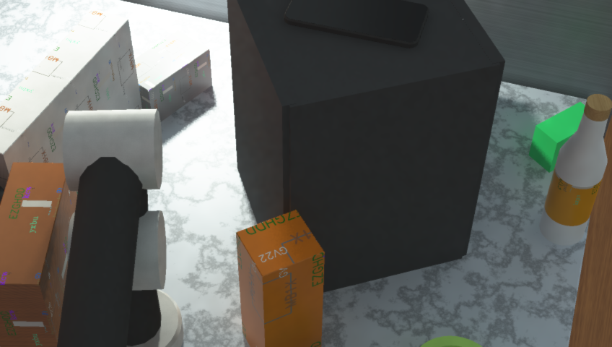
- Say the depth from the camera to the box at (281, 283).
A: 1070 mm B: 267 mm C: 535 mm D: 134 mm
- A
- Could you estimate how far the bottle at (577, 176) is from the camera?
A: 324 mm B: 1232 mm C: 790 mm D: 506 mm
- B
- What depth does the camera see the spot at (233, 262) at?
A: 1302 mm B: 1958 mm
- A
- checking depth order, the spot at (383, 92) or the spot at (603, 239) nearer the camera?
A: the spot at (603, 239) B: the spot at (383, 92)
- B
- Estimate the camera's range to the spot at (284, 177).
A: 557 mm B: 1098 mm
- B
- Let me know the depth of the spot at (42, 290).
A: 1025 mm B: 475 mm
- A
